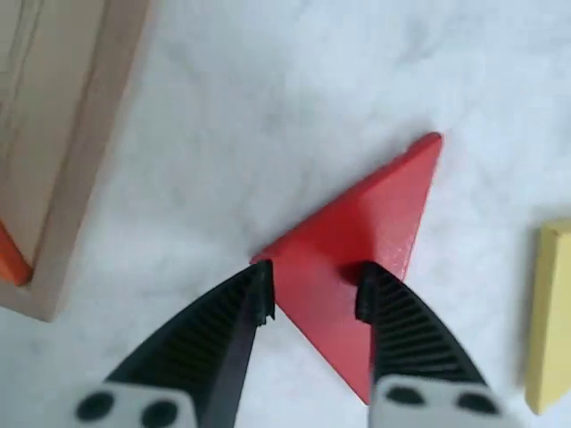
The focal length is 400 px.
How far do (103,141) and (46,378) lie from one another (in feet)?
0.321

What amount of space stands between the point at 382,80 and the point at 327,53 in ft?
0.058

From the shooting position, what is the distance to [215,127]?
0.124 m

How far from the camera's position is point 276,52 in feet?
0.384

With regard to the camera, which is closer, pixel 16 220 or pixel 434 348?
pixel 434 348

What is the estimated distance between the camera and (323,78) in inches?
4.67

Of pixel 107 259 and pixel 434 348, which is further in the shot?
pixel 107 259

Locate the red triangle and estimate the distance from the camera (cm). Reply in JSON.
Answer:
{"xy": [366, 242], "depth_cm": 13.4}

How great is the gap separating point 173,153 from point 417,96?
2.98 inches

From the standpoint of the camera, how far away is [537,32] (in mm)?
111

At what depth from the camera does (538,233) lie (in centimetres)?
13.2

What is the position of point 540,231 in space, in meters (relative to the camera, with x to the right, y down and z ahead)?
(0.084, 0.008, 0.132)

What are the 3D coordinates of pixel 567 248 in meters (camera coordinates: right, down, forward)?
(0.091, 0.013, 0.128)

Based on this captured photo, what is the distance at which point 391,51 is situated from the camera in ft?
0.379

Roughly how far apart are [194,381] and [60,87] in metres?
0.093

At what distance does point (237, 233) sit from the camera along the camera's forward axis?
0.447 feet

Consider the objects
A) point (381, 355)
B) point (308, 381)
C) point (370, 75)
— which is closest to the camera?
point (381, 355)

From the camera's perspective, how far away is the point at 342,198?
0.130 m
